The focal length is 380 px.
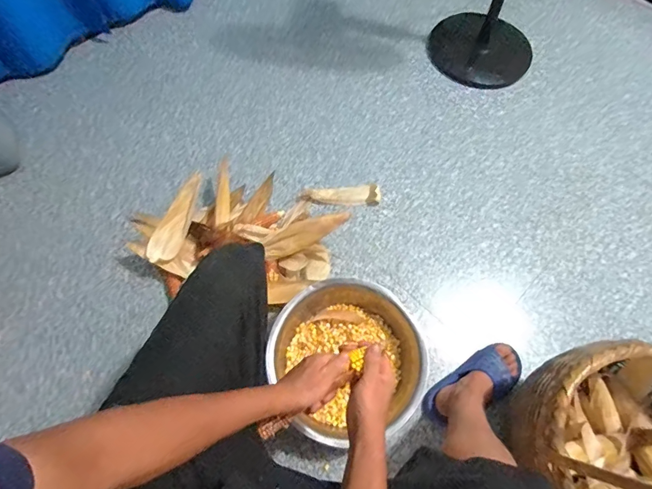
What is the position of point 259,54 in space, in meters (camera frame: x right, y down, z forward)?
(-0.218, -0.625, 1.246)

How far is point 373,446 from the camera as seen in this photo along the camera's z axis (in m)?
0.468

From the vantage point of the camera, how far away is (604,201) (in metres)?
1.059

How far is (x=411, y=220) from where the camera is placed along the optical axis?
1.040 metres

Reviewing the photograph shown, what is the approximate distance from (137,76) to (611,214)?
1467mm

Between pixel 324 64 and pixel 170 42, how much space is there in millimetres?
515

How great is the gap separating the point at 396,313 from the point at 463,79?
0.932 m

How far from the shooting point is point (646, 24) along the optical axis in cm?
135.3

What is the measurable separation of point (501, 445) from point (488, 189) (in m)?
0.717

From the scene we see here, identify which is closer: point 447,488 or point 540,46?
point 447,488

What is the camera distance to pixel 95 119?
1146 millimetres

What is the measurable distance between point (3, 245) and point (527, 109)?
153.0cm

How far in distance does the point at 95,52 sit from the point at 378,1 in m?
0.976

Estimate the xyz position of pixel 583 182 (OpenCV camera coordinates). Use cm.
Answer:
(75.1, -18.1, 108.7)

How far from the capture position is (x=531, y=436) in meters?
0.595

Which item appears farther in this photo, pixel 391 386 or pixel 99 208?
pixel 99 208

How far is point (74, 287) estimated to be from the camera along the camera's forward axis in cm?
93.3

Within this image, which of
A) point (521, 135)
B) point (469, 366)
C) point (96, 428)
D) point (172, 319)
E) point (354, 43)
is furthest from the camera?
point (354, 43)

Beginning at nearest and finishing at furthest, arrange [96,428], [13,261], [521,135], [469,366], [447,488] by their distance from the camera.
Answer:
[96,428] < [447,488] < [469,366] < [13,261] < [521,135]

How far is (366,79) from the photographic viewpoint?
1235 mm

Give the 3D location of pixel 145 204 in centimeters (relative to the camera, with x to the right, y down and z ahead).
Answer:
(-49.1, -10.9, 103.5)

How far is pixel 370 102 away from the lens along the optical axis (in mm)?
1203
